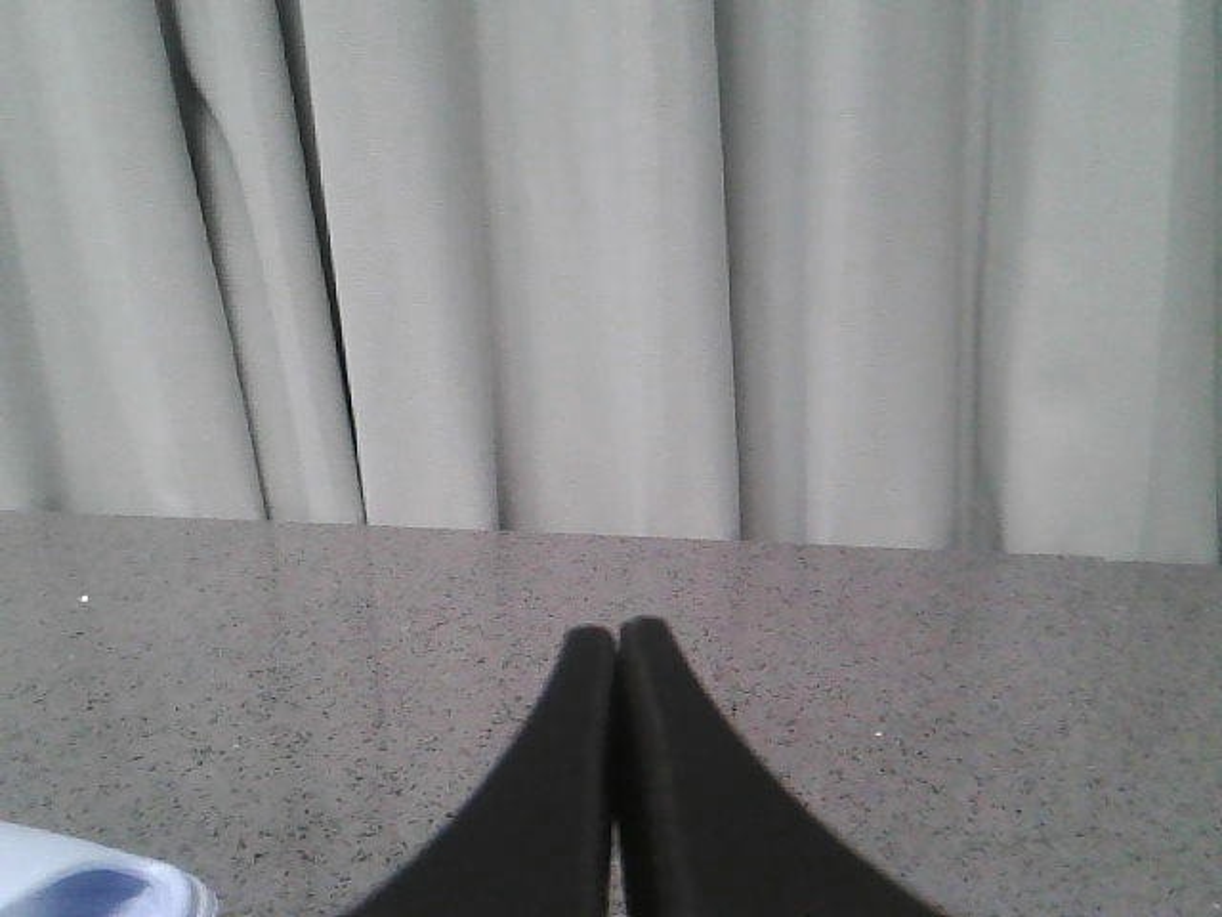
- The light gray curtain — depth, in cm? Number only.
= 56.4
